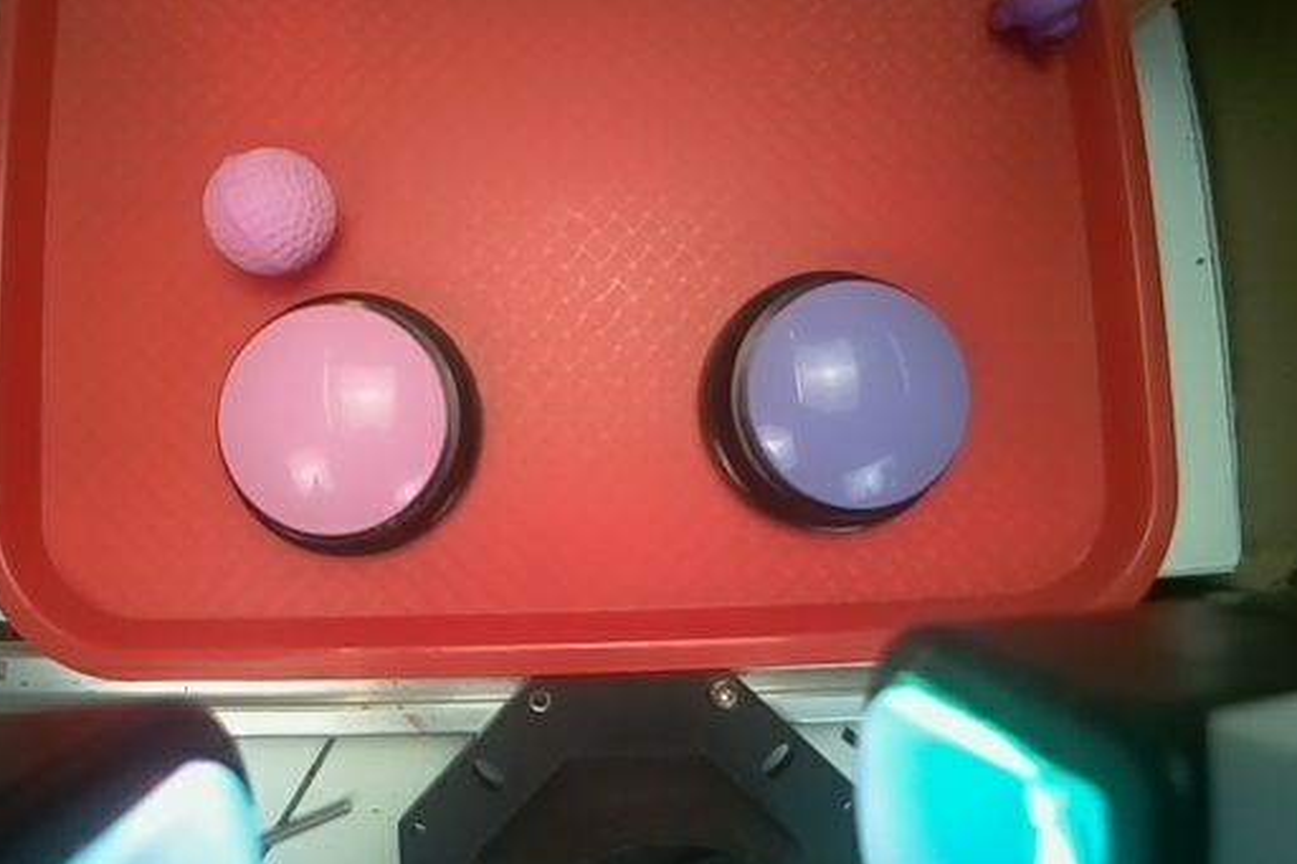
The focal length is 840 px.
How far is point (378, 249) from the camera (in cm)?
28.9
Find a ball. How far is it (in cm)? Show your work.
Location: (269, 211)
Edge pixels: (203, 211), (335, 211)
Apparent size = 335 − 203 = 132 px
Physical size ≈ 4.1 cm
Distance = focal length × physical size ÷ apparent size = 840 × 4.1 ÷ 132 = 26.1 cm
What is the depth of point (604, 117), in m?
0.293
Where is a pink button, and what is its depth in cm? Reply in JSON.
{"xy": [330, 421], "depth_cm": 25.1}
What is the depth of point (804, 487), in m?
0.254
